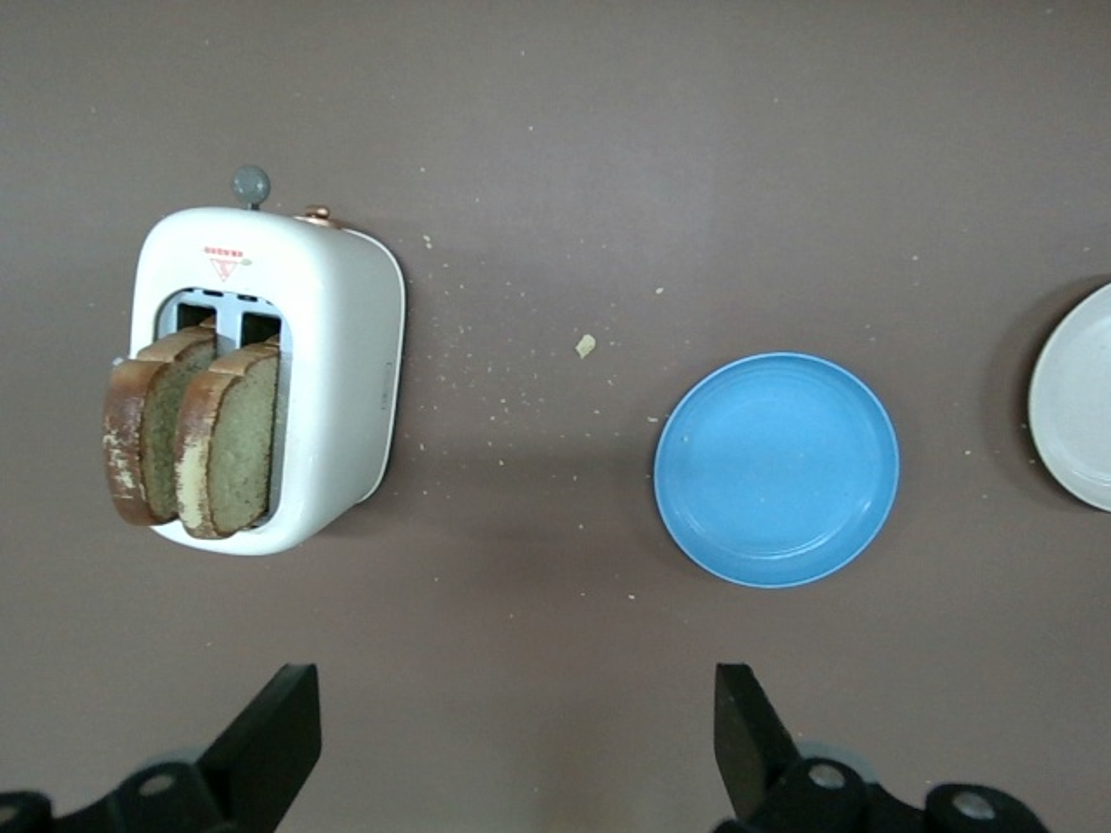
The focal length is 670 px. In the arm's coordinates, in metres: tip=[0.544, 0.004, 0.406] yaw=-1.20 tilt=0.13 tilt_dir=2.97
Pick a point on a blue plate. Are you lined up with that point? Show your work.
Blue plate: at (776, 455)
Spot straight below the gripper: (581, 400)
Error right in the image ≈ 0.164 m
Error up in the image ≈ -0.047 m
Image right, in the arm's axes = (cos(yaw), sin(yaw)) = (cos(-1.20), sin(-1.20)) = (0.362, -0.932)
Image up, in the arm's axes = (-sin(yaw), cos(yaw)) = (0.932, 0.362)
Move = error right × image right + error up × image up = 0.164 × (0.362, -0.932) + (-0.047) × (0.932, 0.362) = (0.016, -0.170) m
Target = tip + move = (0.544, 0.004) + (0.016, -0.170) = (0.560, -0.166) m
Length of the move = √(0.016² + (-0.170)²) = 0.171 m
Lined up (within 0.02 m)? 0.171 ≥ 0.02, so no
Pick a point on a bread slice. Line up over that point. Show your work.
Bread slice: at (148, 382)
Spot straight below the gripper: (581, 400)
Error right in the image ≈ -0.221 m
Error up in the image ≈ 0.049 m
Image right, in the arm's axes = (cos(yaw), sin(yaw)) = (cos(-1.20), sin(-1.20)) = (0.362, -0.932)
Image up, in the arm's axes = (-sin(yaw), cos(yaw)) = (0.932, 0.362)
Move = error right × image right + error up × image up = -0.221 × (0.362, -0.932) + 0.049 × (0.932, 0.362) = (-0.034, 0.224) m
Target = tip + move = (0.544, 0.004) + (-0.034, 0.224) = (0.510, 0.228) m
Length of the move = √((-0.034)² + 0.224²) = 0.227 m
Already lined up (within 0.02 m)? 0.227 ≥ 0.02, so no
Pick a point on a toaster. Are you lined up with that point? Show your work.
Toaster: at (309, 282)
Spot straight below the gripper: (581, 400)
Error right in the image ≈ -0.158 m
Error up in the image ≈ 0.100 m
Image right, in the arm's axes = (cos(yaw), sin(yaw)) = (cos(-1.20), sin(-1.20)) = (0.362, -0.932)
Image up, in the arm's axes = (-sin(yaw), cos(yaw)) = (0.932, 0.362)
Move = error right × image right + error up × image up = -0.158 × (0.362, -0.932) + 0.100 × (0.932, 0.362) = (0.036, 0.183) m
Target = tip + move = (0.544, 0.004) + (0.036, 0.183) = (0.580, 0.187) m
Length of the move = √(0.036² + 0.183²) = 0.187 m
Lined up (within 0.02 m)? 0.187 ≥ 0.02, so no
